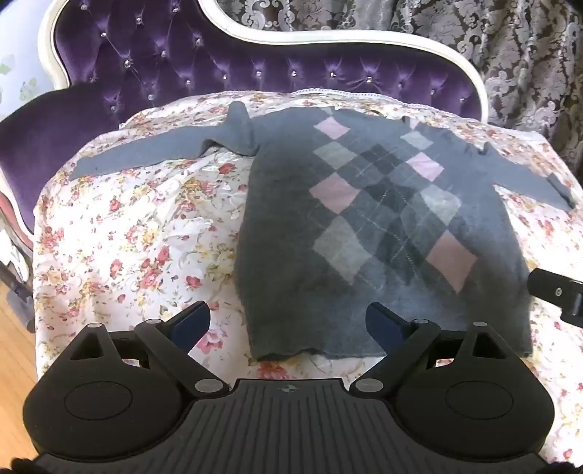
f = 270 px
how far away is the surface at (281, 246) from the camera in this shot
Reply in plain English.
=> It's roughly 27 centimetres from the lens.
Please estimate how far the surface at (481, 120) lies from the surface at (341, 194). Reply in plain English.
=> Just about 68 centimetres.
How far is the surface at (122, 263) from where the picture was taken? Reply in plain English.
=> The camera is 27 centimetres from the surface at (122, 263).
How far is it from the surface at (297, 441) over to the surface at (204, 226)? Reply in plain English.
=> Close to 27 centimetres.
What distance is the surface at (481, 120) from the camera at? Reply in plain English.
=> 60 centimetres, roughly.
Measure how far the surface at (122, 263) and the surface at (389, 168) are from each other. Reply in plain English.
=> Somewhere around 37 centimetres.
